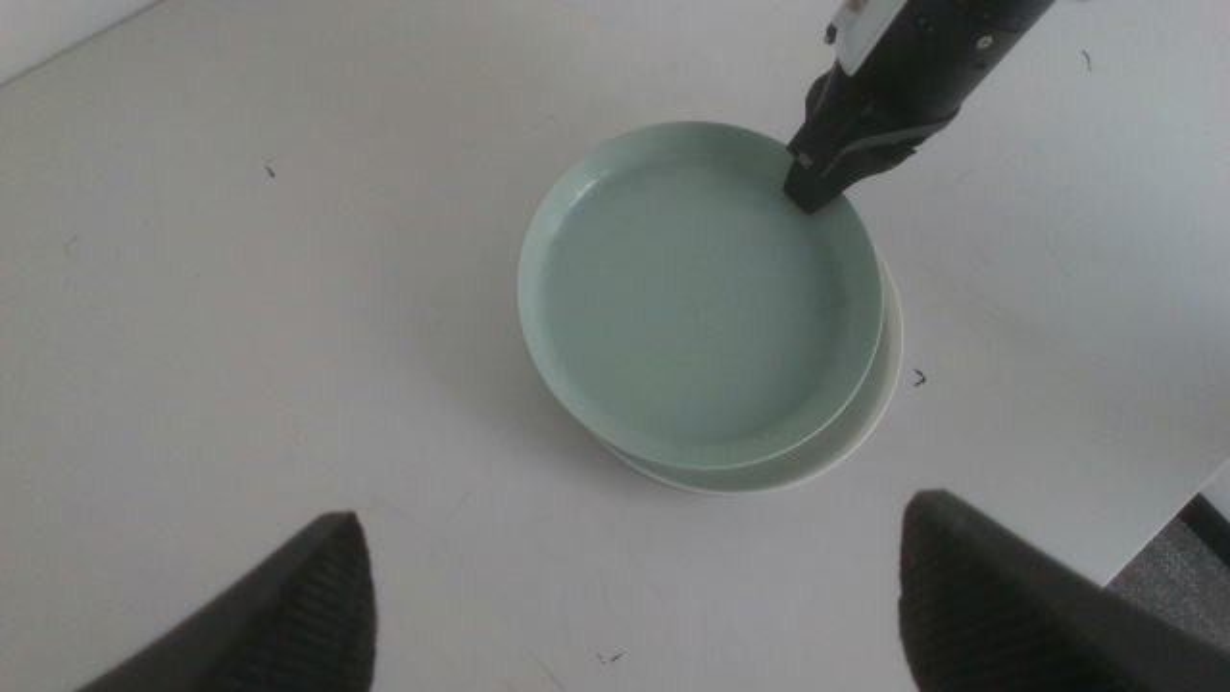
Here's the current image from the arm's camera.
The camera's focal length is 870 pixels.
Q: What would you say the width of the mint bowl at (685, 289) is in millimetres? No need to be exact.
A: around 196 mm
Q: For the log: distance between the white bowl at (879, 385) and the mint bowl at (685, 289) in millimetres? No need to be exact.
A: around 108 mm
Q: Could you estimate how far the mint bowl at (685, 289) is from the camera in millimetres? No need to be exact.
A: around 438 mm
